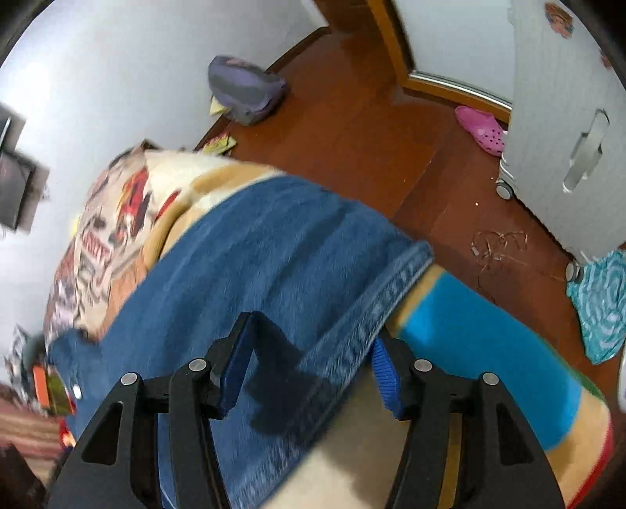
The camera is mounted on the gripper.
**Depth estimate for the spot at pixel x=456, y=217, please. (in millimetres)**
The spot at pixel x=456, y=217 has a depth from the camera of 541 mm.

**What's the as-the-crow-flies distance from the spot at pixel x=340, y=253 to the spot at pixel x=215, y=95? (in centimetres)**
A string stretched from the spot at pixel x=340, y=253 to the spot at pixel x=215, y=95 would measure 138.2 cm.

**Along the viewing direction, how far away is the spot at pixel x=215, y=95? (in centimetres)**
The distance between the lens and the spot at pixel x=215, y=95 is 103.6 cm.

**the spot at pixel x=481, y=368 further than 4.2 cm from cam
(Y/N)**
Y.

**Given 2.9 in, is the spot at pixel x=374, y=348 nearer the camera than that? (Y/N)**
N.

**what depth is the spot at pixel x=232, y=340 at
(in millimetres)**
The z-distance from the camera to the spot at pixel x=232, y=340 is 90 mm.

